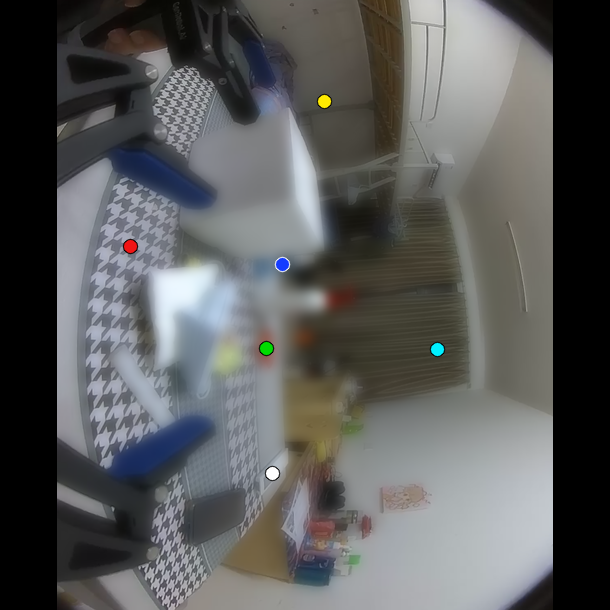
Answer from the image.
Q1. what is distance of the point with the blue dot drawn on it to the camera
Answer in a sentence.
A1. The range from the camera to the point with the blue dot drawn on it is 0.529 metres.

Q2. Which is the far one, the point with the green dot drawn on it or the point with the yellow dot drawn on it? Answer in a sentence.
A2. As for the point with the green dot drawn on it and the point with the yellow dot drawn on it, the farther away is the point with the yellow dot drawn on it.

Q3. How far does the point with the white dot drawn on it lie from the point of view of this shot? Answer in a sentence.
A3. In this image, the depth of the point with the white dot drawn on it is roughly 0.470 metres.

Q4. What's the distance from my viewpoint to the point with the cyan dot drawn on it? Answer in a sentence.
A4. The image puts the point with the cyan dot drawn on it at a depth of 3.581 metres.

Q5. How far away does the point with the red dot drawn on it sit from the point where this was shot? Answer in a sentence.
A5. The point with the red dot drawn on it is at a depth of 0.209 metres.

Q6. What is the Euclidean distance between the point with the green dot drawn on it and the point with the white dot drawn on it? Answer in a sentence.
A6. The actual distance between the point with the green dot drawn on it and the point with the white dot drawn on it is close to 0.292 metres.

